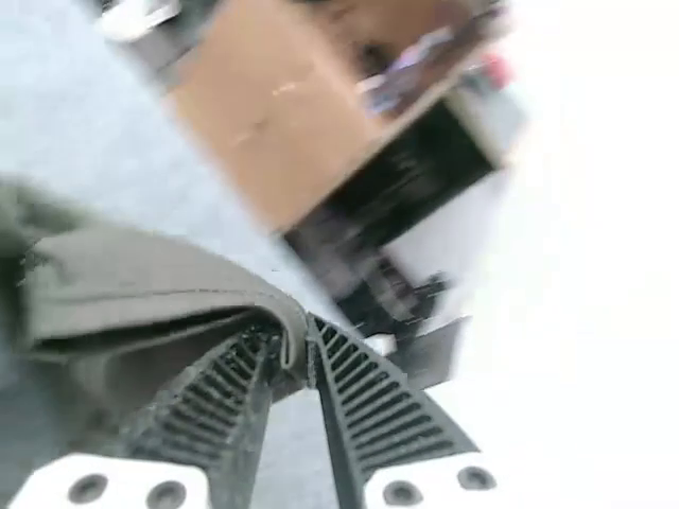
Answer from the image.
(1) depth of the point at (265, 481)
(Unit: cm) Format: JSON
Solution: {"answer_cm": 42.1}
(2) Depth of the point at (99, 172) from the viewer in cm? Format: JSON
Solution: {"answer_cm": 47.6}
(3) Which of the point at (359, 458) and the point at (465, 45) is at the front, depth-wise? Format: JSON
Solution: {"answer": "point at (359, 458)"}
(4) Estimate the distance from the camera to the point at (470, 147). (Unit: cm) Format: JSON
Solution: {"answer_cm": 157.8}
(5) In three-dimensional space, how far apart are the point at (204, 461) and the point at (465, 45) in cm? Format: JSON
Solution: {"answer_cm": 129.0}
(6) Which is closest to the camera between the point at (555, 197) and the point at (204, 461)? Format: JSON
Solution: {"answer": "point at (204, 461)"}
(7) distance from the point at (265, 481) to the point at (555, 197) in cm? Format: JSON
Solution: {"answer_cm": 128.8}
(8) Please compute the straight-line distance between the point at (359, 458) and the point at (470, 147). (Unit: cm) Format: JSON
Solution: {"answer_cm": 160.1}
